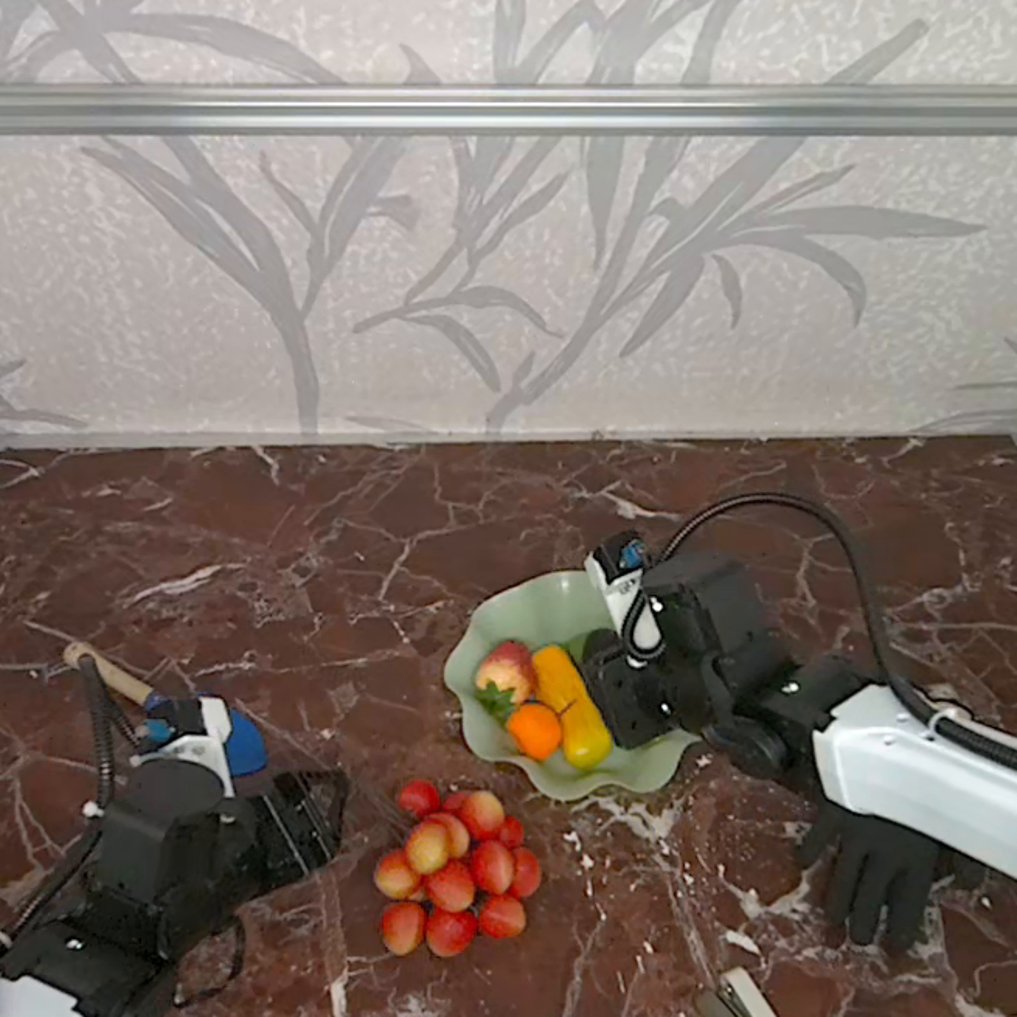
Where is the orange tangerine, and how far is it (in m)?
(533, 728), 0.975 m
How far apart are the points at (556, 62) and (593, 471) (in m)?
0.42
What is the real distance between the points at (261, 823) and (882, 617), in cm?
65.1
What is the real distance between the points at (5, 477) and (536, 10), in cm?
71.7
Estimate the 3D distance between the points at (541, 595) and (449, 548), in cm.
14.2
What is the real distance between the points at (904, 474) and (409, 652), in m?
0.57
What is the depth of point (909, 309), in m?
1.16
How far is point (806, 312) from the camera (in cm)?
116.8
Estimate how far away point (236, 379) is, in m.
1.21
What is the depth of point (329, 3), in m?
0.92
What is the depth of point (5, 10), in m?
0.92
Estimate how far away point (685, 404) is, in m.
1.25
